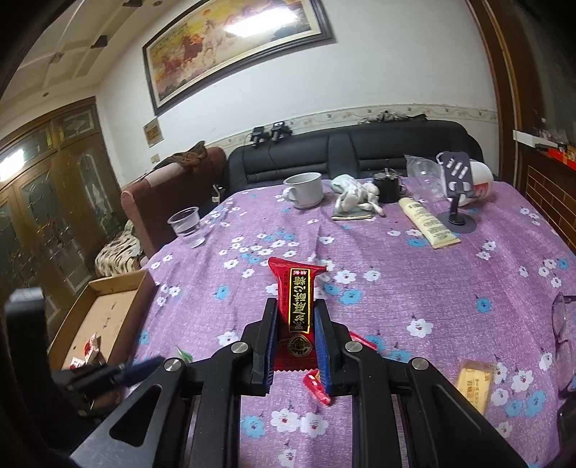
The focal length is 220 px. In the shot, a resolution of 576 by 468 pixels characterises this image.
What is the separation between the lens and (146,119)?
1.806 metres

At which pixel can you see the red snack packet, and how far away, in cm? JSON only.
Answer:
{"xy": [295, 295], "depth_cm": 11.4}

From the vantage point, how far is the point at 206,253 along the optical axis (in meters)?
0.407

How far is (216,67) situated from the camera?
1356 millimetres

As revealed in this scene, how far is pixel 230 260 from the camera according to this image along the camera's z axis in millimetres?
377

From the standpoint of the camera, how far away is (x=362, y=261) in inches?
11.60

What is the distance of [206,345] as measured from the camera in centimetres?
23.2

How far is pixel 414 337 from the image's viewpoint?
18.3 cm

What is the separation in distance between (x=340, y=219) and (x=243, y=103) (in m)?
1.660

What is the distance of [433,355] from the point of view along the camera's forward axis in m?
0.158

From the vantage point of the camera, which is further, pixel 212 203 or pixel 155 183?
pixel 212 203

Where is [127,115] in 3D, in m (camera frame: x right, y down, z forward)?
(-2.100, -1.671, 1.819)

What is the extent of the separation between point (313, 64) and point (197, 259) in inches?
63.53

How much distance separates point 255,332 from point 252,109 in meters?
1.880

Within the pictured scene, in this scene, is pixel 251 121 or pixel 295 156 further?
pixel 251 121

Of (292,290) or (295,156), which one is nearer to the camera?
(292,290)

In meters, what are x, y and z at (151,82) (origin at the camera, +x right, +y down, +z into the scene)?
(-1.546, -1.799, 1.516)

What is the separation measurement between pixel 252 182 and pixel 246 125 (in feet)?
1.827
